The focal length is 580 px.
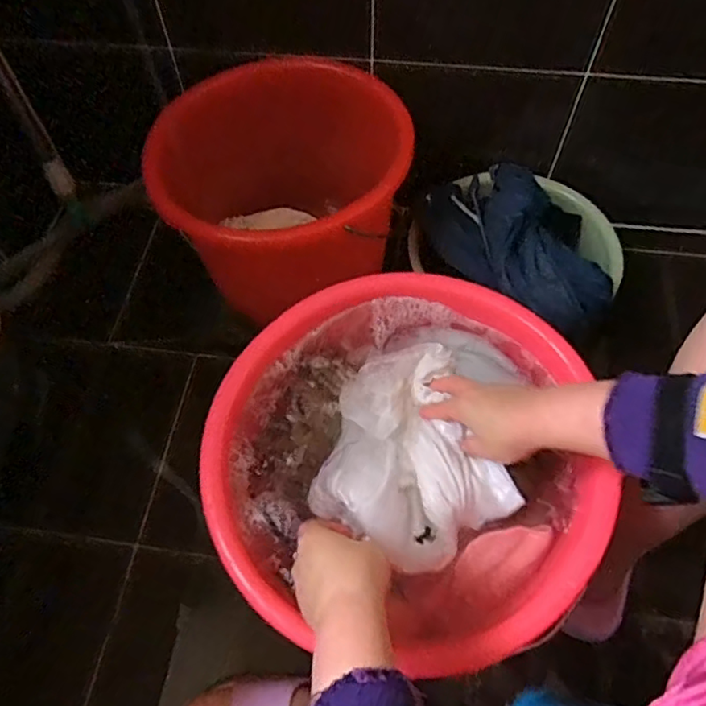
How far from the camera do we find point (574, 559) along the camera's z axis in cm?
47.9

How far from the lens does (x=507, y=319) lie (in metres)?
0.599

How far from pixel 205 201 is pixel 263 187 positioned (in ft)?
0.342

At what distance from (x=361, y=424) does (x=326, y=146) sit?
55.8cm

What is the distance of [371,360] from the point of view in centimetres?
61.4

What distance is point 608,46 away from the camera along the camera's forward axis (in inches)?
32.06

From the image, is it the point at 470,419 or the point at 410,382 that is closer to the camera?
the point at 470,419

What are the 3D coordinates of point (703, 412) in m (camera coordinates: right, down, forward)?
(0.210, 0.036, 0.354)

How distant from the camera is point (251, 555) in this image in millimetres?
502

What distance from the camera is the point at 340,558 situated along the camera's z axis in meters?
0.403

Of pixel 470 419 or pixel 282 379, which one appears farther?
pixel 282 379

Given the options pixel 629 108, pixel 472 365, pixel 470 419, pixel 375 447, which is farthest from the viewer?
pixel 629 108

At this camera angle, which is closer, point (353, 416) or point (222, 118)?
point (353, 416)

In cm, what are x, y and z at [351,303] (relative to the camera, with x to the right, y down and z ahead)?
(-0.2, -5.3, 62.2)

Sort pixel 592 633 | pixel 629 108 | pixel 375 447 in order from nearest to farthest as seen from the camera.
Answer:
1. pixel 375 447
2. pixel 592 633
3. pixel 629 108

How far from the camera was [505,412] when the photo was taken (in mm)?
460

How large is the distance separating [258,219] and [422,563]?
0.667 metres

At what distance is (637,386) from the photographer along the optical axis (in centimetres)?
40.2

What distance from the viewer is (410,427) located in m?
0.576

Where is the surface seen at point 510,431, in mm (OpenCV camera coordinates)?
(122, 61, 455)

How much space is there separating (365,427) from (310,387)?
2.66 inches

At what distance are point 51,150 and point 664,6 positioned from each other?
950 mm

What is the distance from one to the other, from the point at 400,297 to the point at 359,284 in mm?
46
